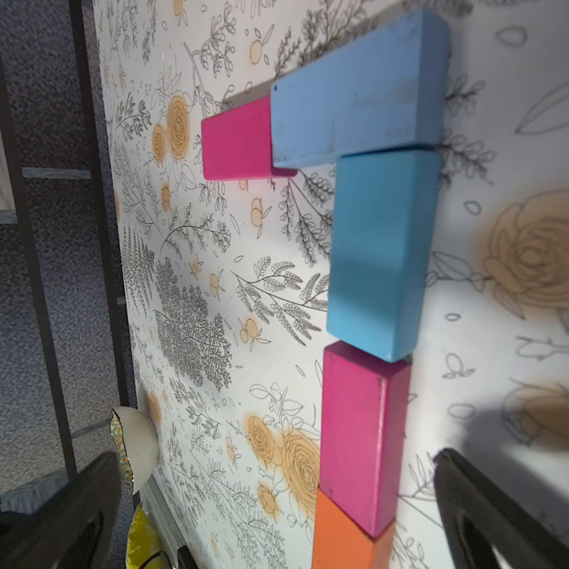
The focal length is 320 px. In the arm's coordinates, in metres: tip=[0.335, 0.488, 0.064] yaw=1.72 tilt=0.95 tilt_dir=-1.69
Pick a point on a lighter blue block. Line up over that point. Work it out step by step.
Lighter blue block: pixel (379, 256)
Spot straight below the gripper: (355, 421)
Offset right in the picture: about 0.004 m
Offset up in the picture: about 0.057 m
Picture right, in the arm's axes = (cos(yaw), sin(yaw)) = (cos(1.72), sin(1.72)) = (-0.149, 0.989)
Picture up, in the arm's axes = (-sin(yaw), cos(yaw)) = (-0.989, -0.149)
Move = offset right * picture right + offset up * picture up = 0.004 * (-0.149, 0.989) + 0.057 * (-0.989, -0.149) = (-0.057, -0.005) m
New position = tip + move = (0.335, 0.488) + (-0.057, -0.005) = (0.278, 0.483) m
Length of the move = sqrt((-0.057)^2 + (-0.005)^2) = 0.057 m
Already lined up (within 0.02 m)? 0.057 >= 0.02, so no
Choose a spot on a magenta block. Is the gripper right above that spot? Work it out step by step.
Magenta block: pixel (362, 434)
Spot straight below the gripper: (355, 421)
Offset right in the picture: about 0.003 m
Offset up in the picture: about -0.002 m
Picture right, in the arm's axes = (cos(yaw), sin(yaw)) = (cos(1.72), sin(1.72)) = (-0.149, 0.989)
Picture up, in the arm's axes = (-sin(yaw), cos(yaw)) = (-0.989, -0.149)
Move = offset right * picture right + offset up * picture up = 0.003 * (-0.149, 0.989) + (-0.002) * (-0.989, -0.149) = (0.002, 0.003) m
New position = tip + move = (0.335, 0.488) + (0.002, 0.003) = (0.337, 0.491) m
Length of the move = sqrt(0.002^2 + 0.003^2) = 0.004 m
Lined up (within 0.02 m)? 0.004 < 0.02, so yes
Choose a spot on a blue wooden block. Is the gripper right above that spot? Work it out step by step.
Blue wooden block: pixel (357, 114)
Spot straight below the gripper: (355, 421)
Offset right in the picture: about -0.007 m
Offset up in the picture: about 0.096 m
Picture right, in the arm's axes = (cos(yaw), sin(yaw)) = (cos(1.72), sin(1.72)) = (-0.149, 0.989)
Picture up, in the arm's axes = (-sin(yaw), cos(yaw)) = (-0.989, -0.149)
Move = offset right * picture right + offset up * picture up = -0.007 * (-0.149, 0.989) + 0.096 * (-0.989, -0.149) = (-0.094, -0.021) m
New position = tip + move = (0.335, 0.488) + (-0.094, -0.021) = (0.241, 0.467) m
Length of the move = sqrt((-0.094)^2 + (-0.021)^2) = 0.096 m
Lined up (within 0.02 m)? 0.096 >= 0.02, so no
